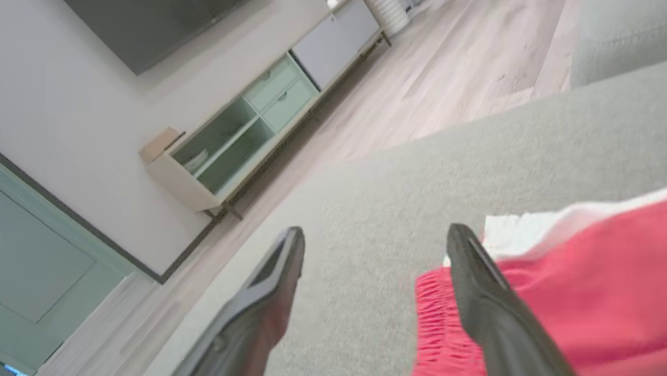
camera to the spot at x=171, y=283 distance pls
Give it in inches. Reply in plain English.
The depth of the spot at x=171, y=283 is 78in.
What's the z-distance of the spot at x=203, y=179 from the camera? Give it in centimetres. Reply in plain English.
The spot at x=203, y=179 appears at a camera distance of 204cm.
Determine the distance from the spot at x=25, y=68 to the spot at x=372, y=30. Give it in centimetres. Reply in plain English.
A string stretched from the spot at x=25, y=68 to the spot at x=372, y=30 would measure 212cm.
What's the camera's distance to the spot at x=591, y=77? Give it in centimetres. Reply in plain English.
The spot at x=591, y=77 sits 40cm from the camera.
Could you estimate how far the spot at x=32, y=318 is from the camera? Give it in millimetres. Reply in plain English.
The distance between the lens and the spot at x=32, y=318 is 2404mm.
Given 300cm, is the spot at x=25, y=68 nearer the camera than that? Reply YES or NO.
YES
